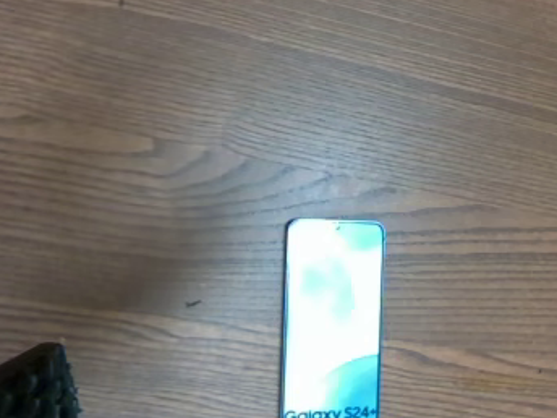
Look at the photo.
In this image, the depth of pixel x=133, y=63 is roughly 37.7 cm.
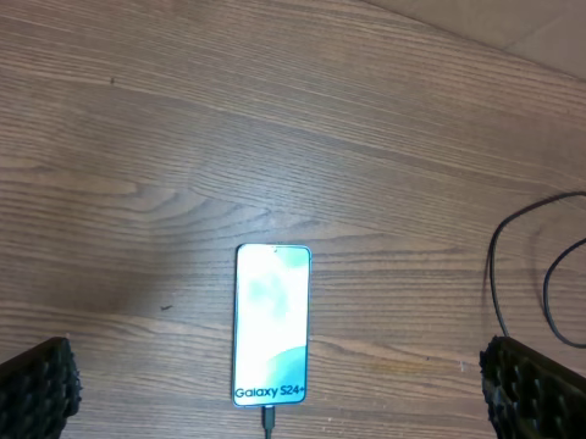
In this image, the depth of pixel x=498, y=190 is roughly 49.9 cm.
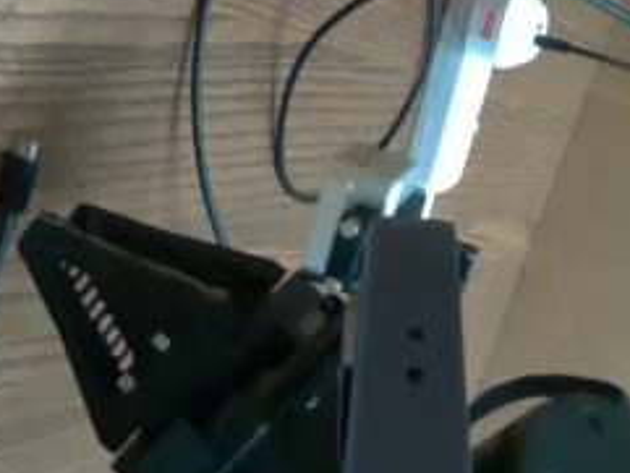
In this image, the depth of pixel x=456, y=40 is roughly 58.2 cm.
